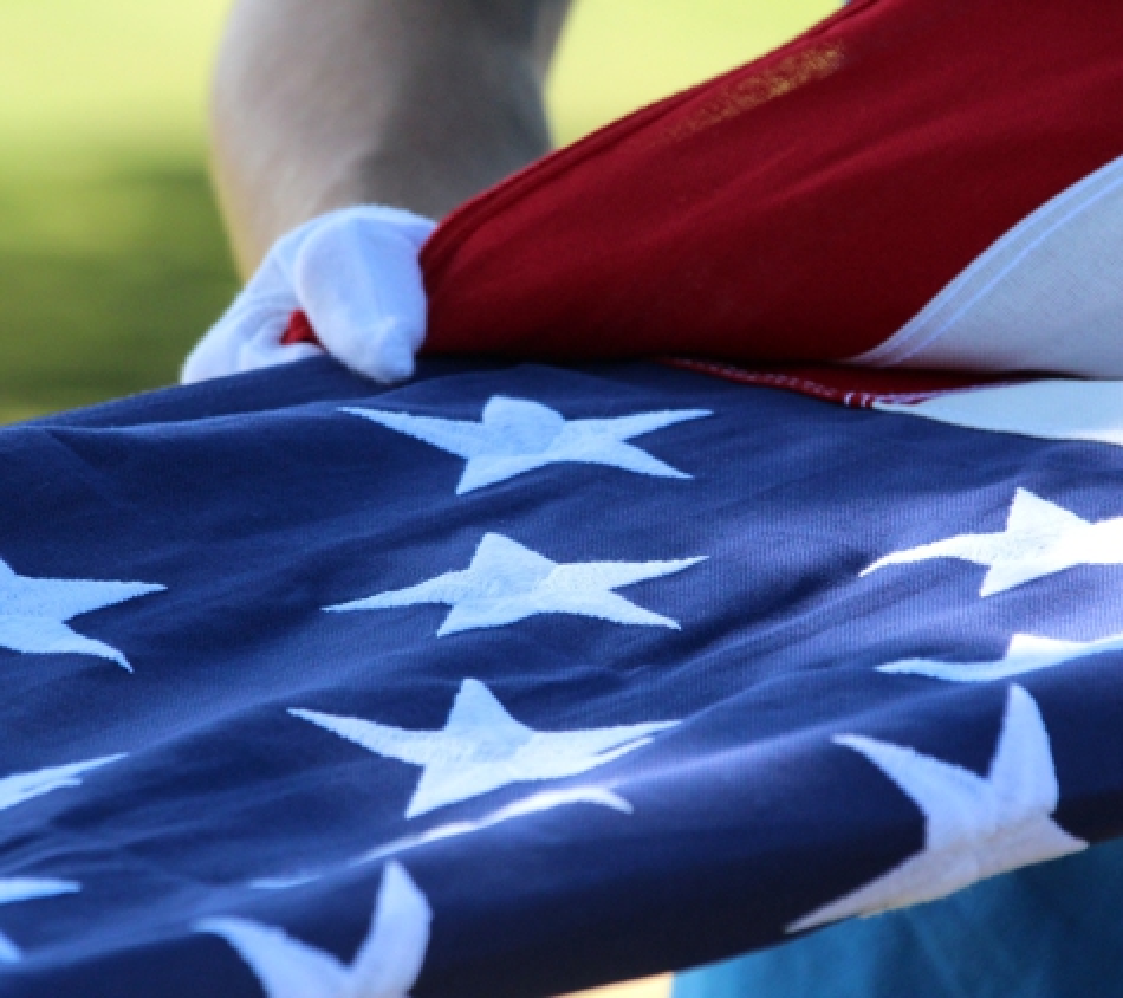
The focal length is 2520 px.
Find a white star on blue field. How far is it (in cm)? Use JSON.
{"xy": [528, 587], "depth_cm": 57.4}
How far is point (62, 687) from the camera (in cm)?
54.4
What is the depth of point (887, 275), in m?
0.680
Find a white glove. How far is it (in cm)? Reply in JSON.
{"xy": [332, 296], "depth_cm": 72.1}
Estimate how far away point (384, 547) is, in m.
0.600
